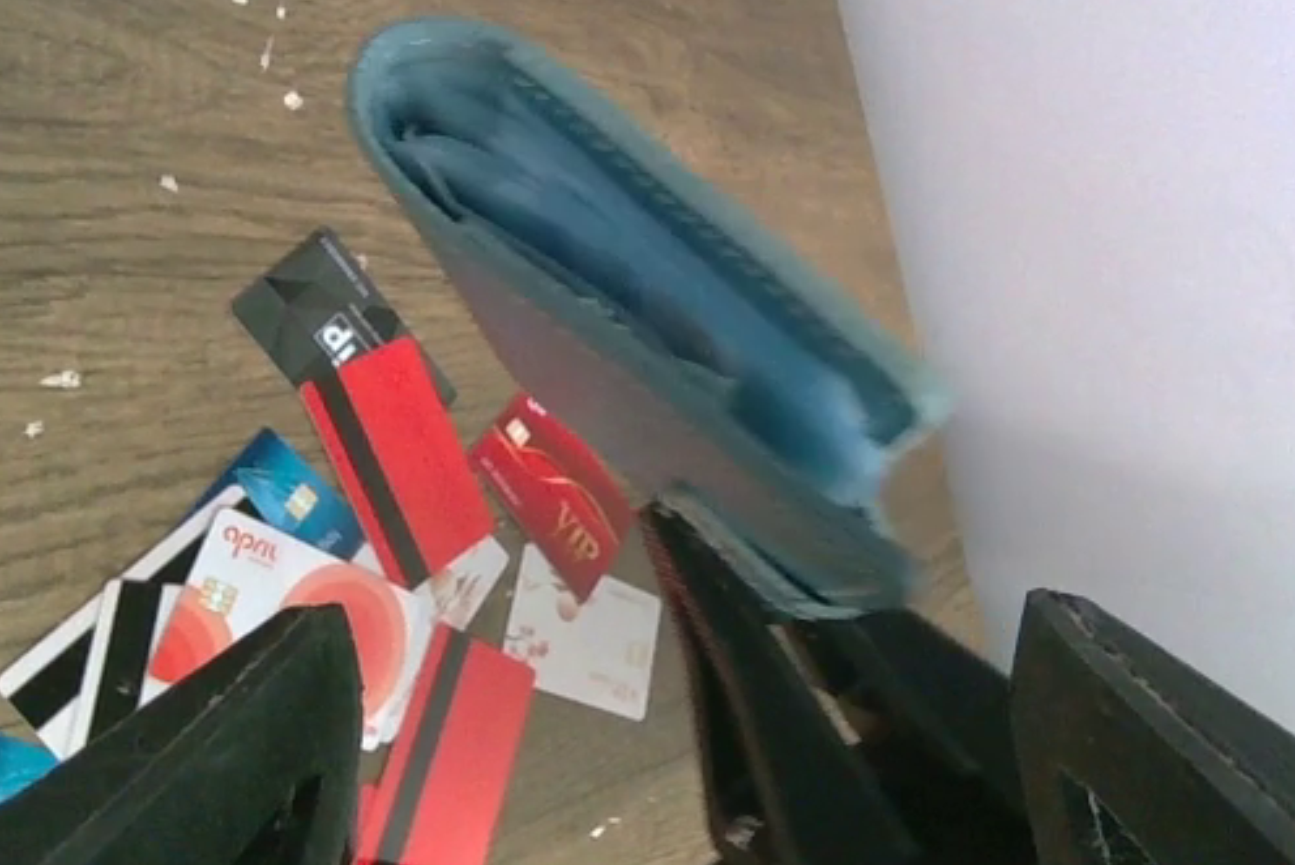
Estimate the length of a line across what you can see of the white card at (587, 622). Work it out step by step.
Actual span ≈ 5.1 cm
Edge pixels: (563, 697), (601, 580)
Span in pixels = √((601 − 563)² + (697 − 580)²) = 123 px
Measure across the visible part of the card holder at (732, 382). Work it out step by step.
Actual span ≈ 6.9 cm
Edge pixels: (356, 69), (876, 506)
Span in pixels = √((876 − 356)² + (506 − 69)²) = 679 px
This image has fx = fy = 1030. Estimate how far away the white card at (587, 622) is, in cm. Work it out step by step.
Distance from the camera = focal length × actual span / span in pixels = 1030 × 5.1 / 123 = 42.7 cm
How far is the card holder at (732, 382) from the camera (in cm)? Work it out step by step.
Distance from the camera = focal length × actual span / span in pixels = 1030 × 6.9 / 679 = 10.5 cm
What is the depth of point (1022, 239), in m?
0.753
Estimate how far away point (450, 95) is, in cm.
10.1
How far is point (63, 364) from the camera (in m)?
0.303
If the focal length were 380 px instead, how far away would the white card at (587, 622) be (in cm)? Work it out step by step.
Distance from the camera = focal length × actual span / span in pixels = 380 × 5.1 / 123 = 15.8 cm
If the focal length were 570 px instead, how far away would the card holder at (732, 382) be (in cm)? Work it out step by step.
Distance from the camera = focal length × actual span / span in pixels = 570 × 6.9 / 679 = 5.8 cm
